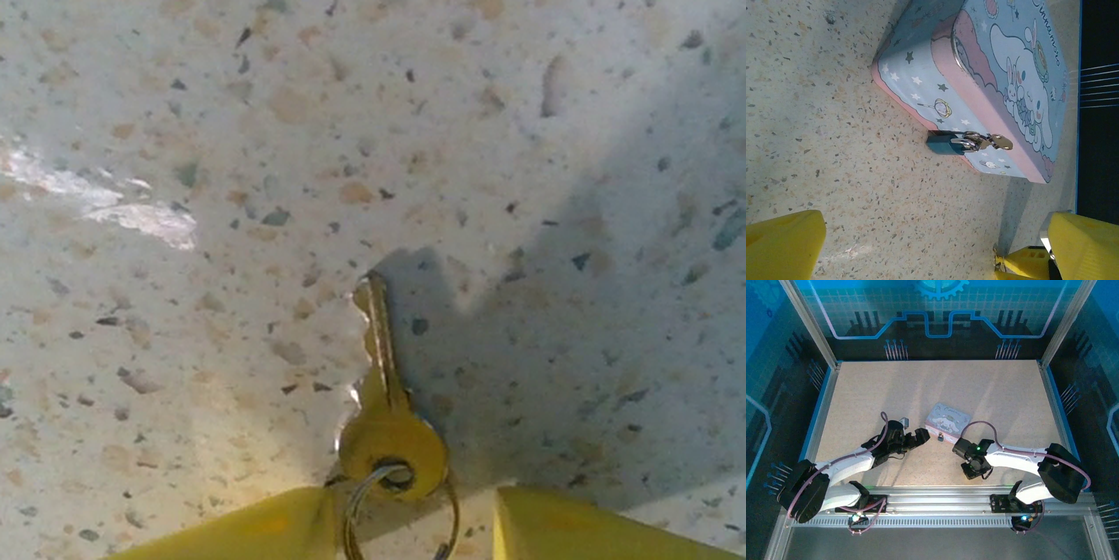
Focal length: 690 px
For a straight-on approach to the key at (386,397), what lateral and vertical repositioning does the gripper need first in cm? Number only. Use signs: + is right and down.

(-0.3, -2.0)

